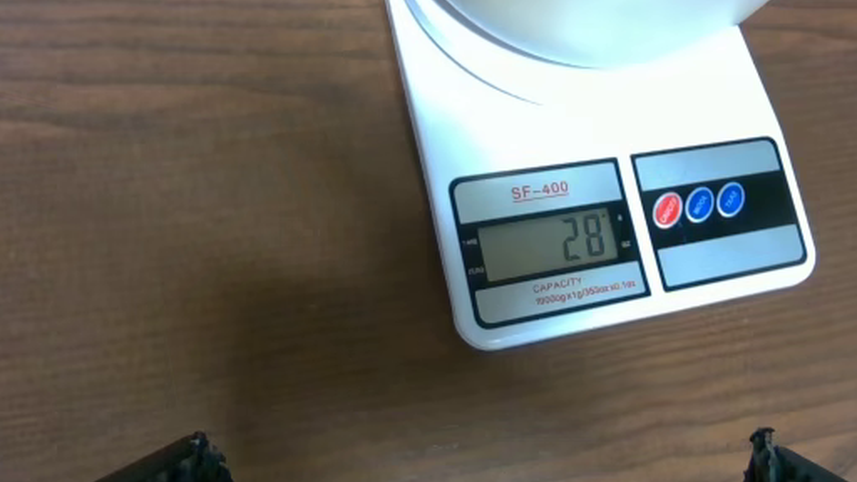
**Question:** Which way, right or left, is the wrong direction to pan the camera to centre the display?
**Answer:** left

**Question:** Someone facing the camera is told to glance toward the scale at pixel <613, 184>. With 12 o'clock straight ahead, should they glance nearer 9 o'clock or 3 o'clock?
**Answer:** 9 o'clock

